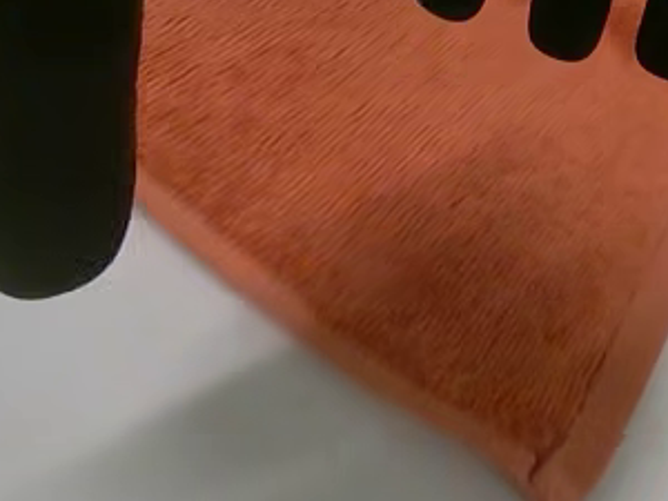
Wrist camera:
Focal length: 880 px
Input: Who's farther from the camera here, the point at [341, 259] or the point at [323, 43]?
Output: The point at [323, 43]
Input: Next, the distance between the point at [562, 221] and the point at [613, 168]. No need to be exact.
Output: ~0.04 m
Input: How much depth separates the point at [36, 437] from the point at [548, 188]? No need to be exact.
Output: ~0.08 m
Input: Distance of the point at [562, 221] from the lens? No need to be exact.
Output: ~0.26 m
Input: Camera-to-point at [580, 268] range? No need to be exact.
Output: ~0.25 m
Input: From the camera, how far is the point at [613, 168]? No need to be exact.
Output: ~0.28 m
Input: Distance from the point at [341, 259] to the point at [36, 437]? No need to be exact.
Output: ~0.08 m
